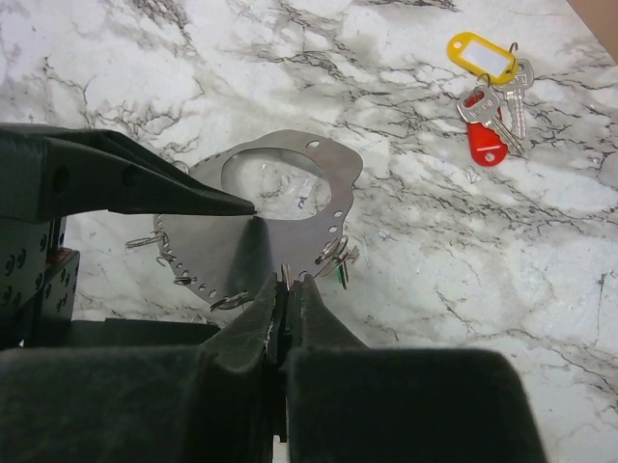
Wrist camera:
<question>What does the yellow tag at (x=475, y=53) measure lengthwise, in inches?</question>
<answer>Around 1.9 in long.</answer>
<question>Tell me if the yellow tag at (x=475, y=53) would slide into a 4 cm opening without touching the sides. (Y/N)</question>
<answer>Y</answer>
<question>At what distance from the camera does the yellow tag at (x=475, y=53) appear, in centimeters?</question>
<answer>That's 25.1 cm.</answer>
